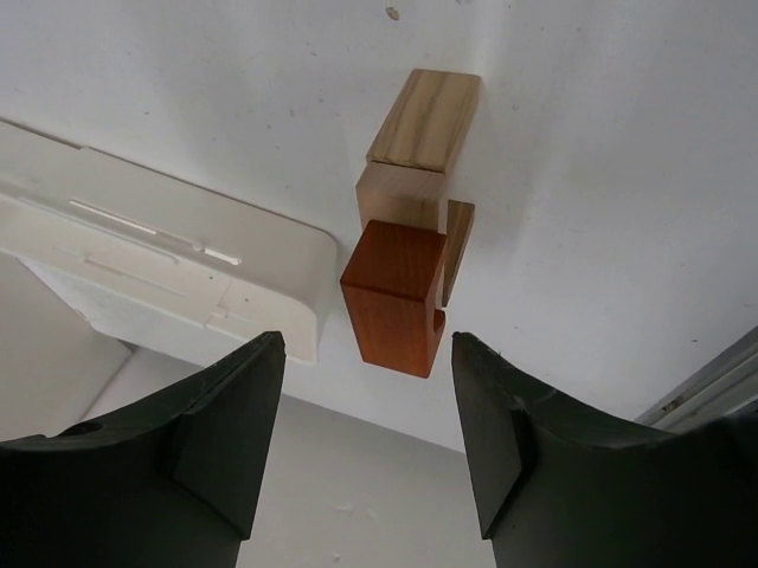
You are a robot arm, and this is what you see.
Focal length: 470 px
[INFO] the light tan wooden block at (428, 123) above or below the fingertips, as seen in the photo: above
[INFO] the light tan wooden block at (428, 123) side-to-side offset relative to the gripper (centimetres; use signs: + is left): -2
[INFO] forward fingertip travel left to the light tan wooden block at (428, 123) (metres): 0.08
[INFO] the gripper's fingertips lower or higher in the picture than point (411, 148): lower
